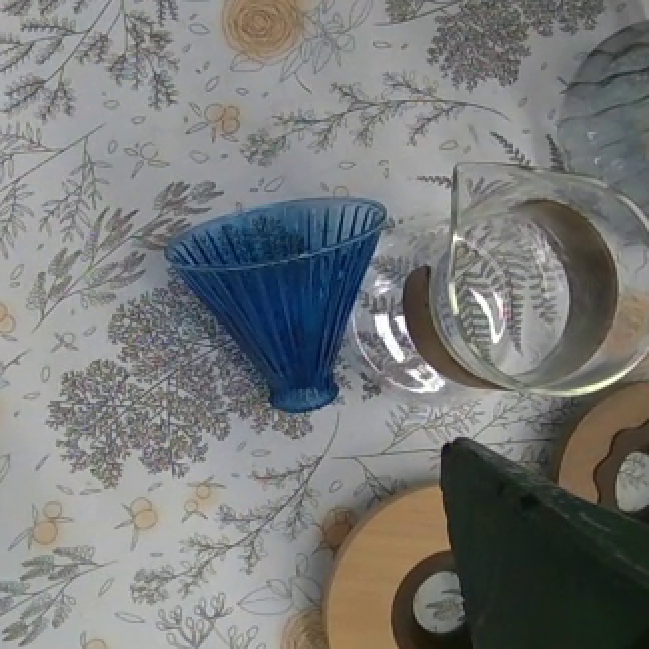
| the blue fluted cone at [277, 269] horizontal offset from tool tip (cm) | right by 2.3 |
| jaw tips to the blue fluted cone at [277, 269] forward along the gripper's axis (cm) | 13.4 |
